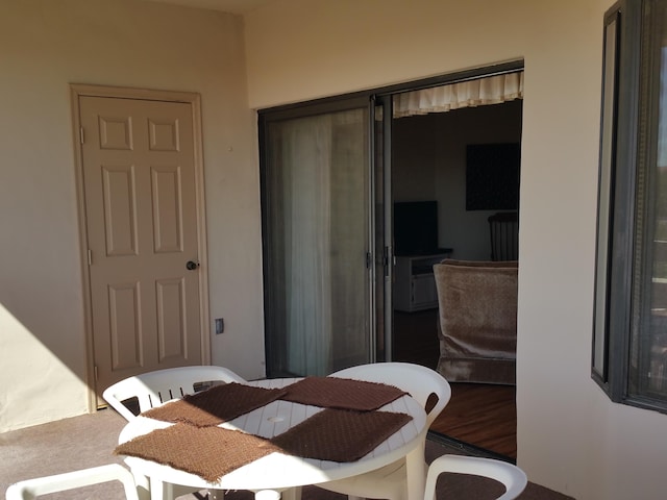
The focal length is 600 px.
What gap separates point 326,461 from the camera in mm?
1630

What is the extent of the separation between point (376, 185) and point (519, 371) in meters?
1.45

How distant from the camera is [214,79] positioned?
4574 millimetres

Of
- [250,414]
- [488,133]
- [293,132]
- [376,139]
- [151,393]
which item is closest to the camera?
[250,414]

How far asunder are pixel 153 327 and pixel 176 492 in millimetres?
2571

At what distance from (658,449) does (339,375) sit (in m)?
1.26

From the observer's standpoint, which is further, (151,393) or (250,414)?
(151,393)

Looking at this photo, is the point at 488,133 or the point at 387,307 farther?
the point at 488,133

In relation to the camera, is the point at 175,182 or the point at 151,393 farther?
the point at 175,182

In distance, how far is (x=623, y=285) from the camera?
2289mm

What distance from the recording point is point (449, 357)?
178 inches

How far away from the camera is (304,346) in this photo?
458cm

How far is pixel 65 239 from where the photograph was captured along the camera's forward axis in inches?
157

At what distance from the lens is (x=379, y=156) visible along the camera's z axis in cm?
380

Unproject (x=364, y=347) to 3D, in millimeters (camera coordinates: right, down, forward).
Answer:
(205, 650, 4016)

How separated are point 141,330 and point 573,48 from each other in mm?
3328

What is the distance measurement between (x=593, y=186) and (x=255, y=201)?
280cm

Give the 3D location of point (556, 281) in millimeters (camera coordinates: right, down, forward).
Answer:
(1042, 149, 2820)

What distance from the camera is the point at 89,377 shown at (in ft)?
13.5

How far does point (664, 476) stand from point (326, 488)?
1281 millimetres

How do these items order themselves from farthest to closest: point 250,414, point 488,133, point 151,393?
point 488,133
point 151,393
point 250,414

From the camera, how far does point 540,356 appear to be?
2918mm

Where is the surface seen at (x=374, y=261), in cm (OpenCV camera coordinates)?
(26, 8, 386)
